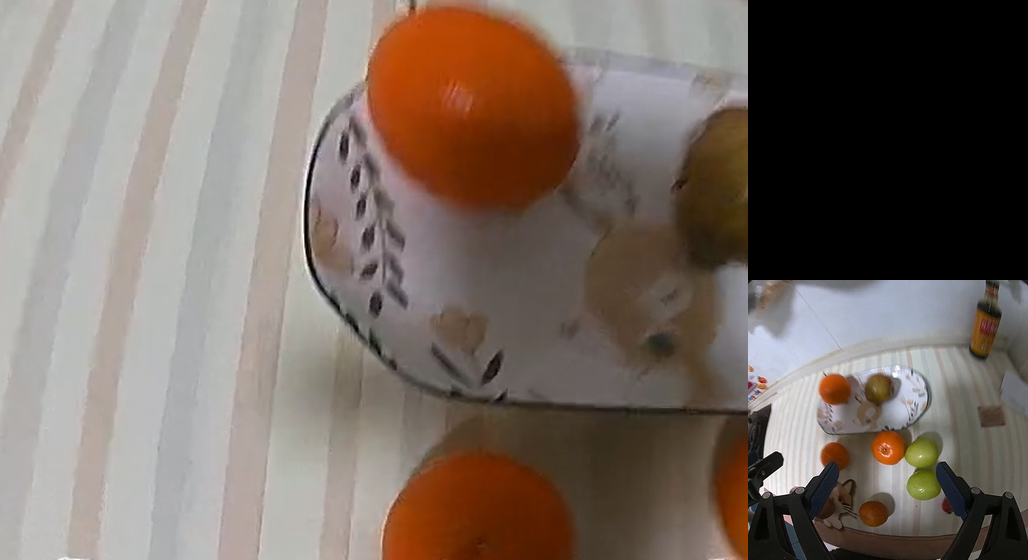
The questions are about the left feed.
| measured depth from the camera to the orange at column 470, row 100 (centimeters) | 23.9 |
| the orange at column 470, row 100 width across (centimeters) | 7.9 |
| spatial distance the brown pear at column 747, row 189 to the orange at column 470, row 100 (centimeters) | 11.0 |
